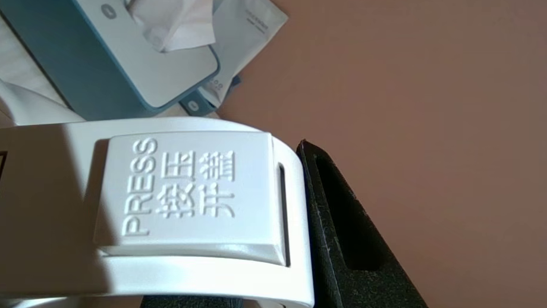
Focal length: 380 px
The 3D distance between the surface at 330,23 and the surface at 304,54 comes to 0.05 m.
The depth of the surface at 473,167 is 0.47 m.
The Euclidean distance from the surface at 67,16 to the surface at 496,189 measures 0.49 m.
Behind the surface at 67,16, at a greater camera distance, sits the surface at 304,54, by 0.15 m.
Checking the surface at 330,23 against the surface at 129,91, the farther from the camera turns out to be the surface at 330,23.
Looking through the camera, the surface at 537,228 is about 0.50 m away.
A string stretched from the surface at 537,228 to the surface at 129,91 would measure 0.51 m.
Along the camera's viewing axis, the surface at 496,189 is 0.48 m out.
